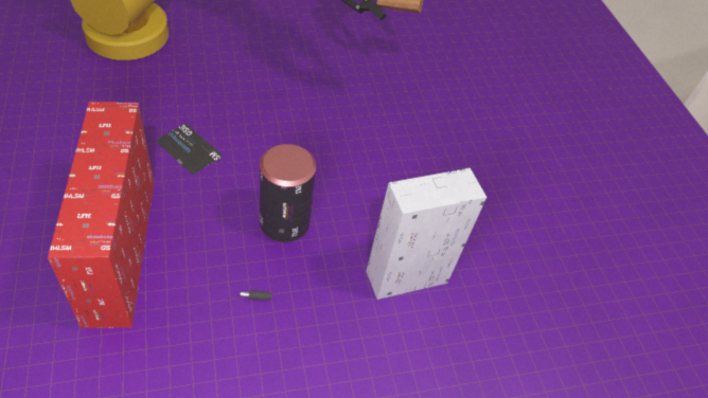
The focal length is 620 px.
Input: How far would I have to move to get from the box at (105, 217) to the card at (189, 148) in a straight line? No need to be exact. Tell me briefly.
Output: About 11 inches, straight-line.
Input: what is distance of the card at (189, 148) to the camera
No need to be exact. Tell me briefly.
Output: Estimated at 35 inches.
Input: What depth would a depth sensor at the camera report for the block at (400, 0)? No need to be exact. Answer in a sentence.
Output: It's about 31 inches away.
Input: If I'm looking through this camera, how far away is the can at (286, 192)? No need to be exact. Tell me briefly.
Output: Around 28 inches.
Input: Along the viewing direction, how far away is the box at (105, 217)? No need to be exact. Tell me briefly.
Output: Around 24 inches.
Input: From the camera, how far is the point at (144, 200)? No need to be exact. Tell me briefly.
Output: About 30 inches from the camera.
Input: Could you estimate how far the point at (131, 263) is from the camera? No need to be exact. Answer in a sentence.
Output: It's about 27 inches away.
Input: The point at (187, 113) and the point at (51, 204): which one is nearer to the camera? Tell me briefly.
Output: The point at (51, 204), it seems.
